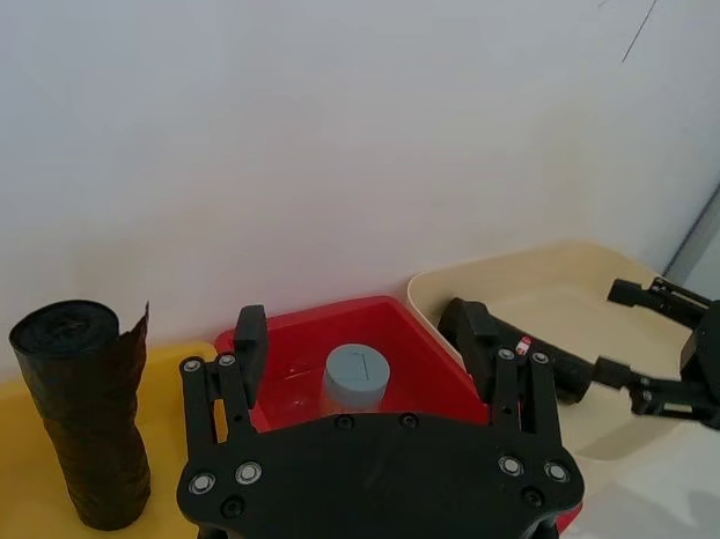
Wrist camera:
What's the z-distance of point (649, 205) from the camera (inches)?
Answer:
26.1 inches
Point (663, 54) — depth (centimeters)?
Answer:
47.8 centimeters
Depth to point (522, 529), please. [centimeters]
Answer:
8.8 centimeters
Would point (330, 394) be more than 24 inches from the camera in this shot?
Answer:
no
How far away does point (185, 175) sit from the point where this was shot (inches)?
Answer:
11.7 inches
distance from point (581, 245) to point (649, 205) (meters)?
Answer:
0.168 meters
